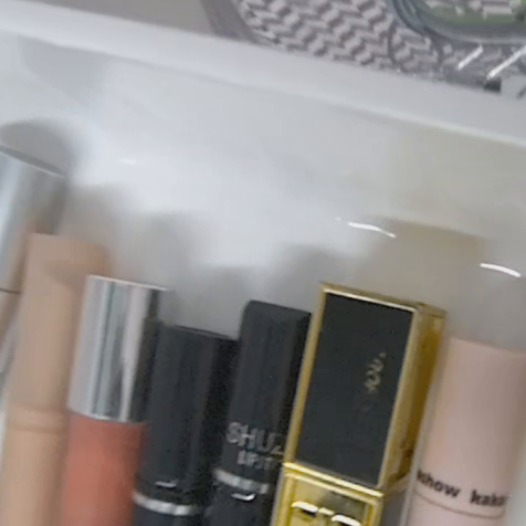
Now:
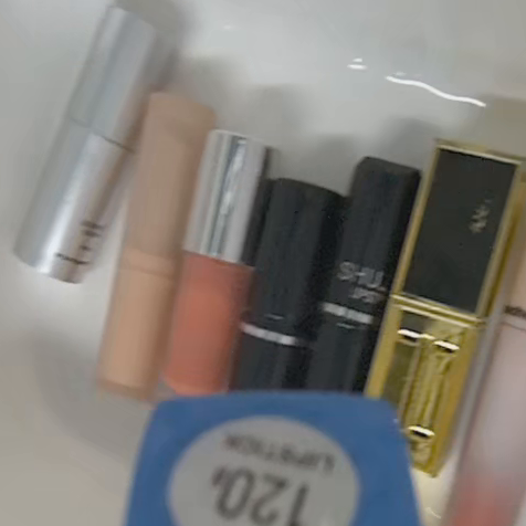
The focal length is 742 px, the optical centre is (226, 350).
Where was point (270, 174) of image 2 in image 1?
[157, 320]
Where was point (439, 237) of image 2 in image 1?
[330, 396]
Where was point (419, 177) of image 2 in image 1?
[308, 326]
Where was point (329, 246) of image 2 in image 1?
[220, 403]
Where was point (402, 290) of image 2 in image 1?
[295, 456]
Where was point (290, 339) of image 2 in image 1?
[183, 509]
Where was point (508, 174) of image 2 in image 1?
[405, 322]
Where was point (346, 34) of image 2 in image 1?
[230, 159]
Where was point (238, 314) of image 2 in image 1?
[128, 478]
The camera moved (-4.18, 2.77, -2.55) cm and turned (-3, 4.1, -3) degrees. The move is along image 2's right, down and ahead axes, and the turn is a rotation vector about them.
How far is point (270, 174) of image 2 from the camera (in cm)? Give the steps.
In image 1: (157, 320)
Lens distortion: small, but non-square pixels can throw off triangulation
Depth ≈ 21.2 cm
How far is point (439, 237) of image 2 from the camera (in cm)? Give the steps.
In image 1: (330, 396)
Lens distortion: small, but non-square pixels can throw off triangulation
Depth ≈ 18.2 cm
